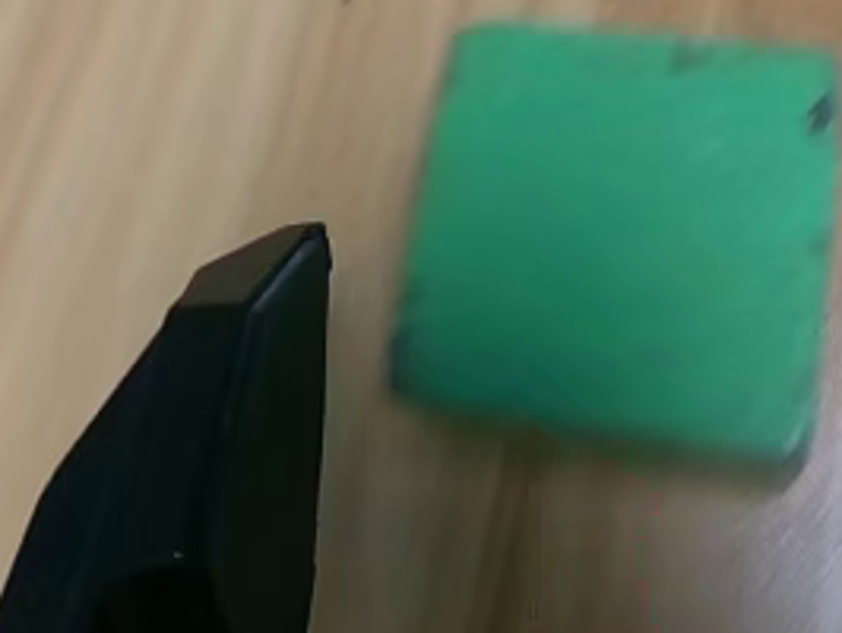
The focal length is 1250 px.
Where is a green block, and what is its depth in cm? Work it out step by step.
Location: (615, 273)
Edges: (415, 217), (828, 261)
Apparent size = √((828 - 415)² + (261 - 217)²) = 415 px
Real size ≈ 4.4 cm
Depth = focal length × real size / apparent size = 1250 × 4.4 / 415 = 13.3 cm
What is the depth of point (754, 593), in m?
0.152
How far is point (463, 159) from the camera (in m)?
0.137
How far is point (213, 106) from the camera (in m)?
0.182
